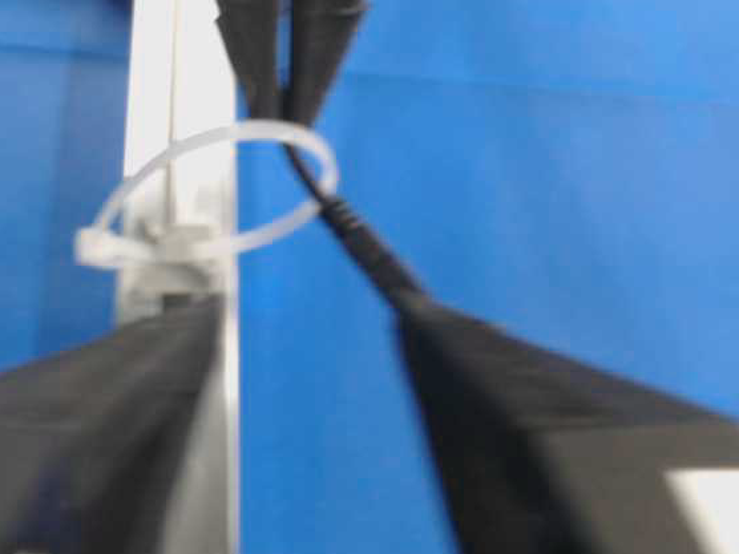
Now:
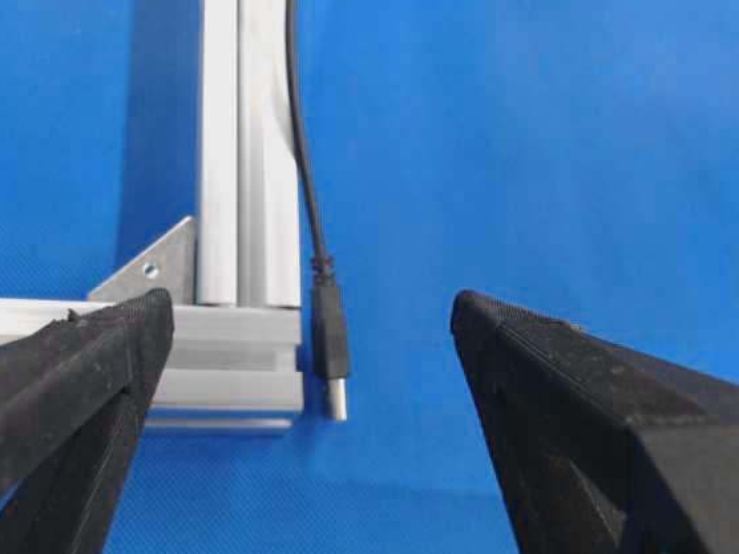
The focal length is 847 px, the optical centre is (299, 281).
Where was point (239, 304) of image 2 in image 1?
out of view
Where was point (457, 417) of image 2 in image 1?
out of view
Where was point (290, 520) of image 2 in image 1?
out of view
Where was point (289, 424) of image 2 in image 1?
out of view
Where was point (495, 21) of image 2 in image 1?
[536, 319]
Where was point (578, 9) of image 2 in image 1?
[646, 286]
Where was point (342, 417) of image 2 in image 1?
out of view
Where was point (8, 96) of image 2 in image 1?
out of view
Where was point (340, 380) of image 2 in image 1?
out of view
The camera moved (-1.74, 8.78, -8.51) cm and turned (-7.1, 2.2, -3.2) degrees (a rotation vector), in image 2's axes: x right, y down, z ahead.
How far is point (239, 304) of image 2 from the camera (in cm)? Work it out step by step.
Same point in image 1: out of view, so can't triangulate
Depth ≈ 24.2 cm
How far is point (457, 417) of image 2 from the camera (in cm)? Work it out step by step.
Same point in image 1: out of view, so can't triangulate
Depth ≈ 26.3 cm
